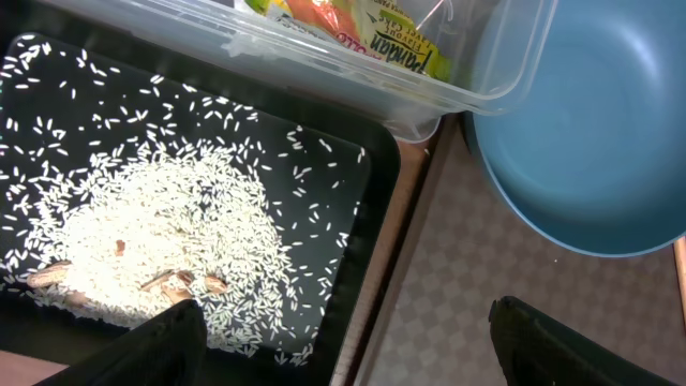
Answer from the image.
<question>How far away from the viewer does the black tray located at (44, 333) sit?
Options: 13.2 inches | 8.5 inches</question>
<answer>8.5 inches</answer>
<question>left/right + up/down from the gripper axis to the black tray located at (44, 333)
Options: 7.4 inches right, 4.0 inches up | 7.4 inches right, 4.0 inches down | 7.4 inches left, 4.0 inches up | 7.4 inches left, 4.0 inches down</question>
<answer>7.4 inches left, 4.0 inches down</answer>
